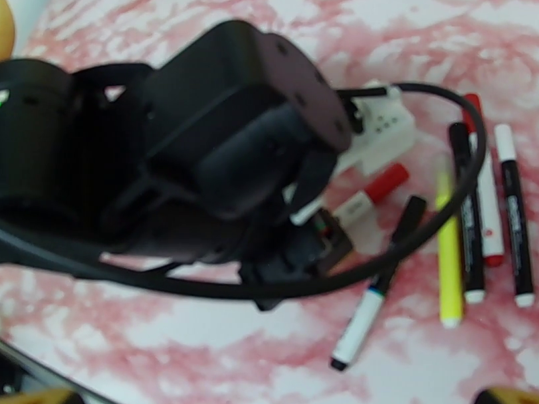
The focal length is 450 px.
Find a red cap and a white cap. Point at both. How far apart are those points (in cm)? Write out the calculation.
Red cap: pixel (393, 183), depth ~ 34.4 cm
White cap: pixel (506, 147), depth ~ 31.4 cm
Difference across the image ~ 9.2 cm
Depth difference = 34.4 - 31.4 = 3.0 cm
Total distance = sqrt(difference across the image**2 + depth difference**2) = sqrt(9.2**2 + 3.0**2) = 9.7 cm
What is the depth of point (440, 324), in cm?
30.5
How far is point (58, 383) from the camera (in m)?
0.42
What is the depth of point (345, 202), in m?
0.36
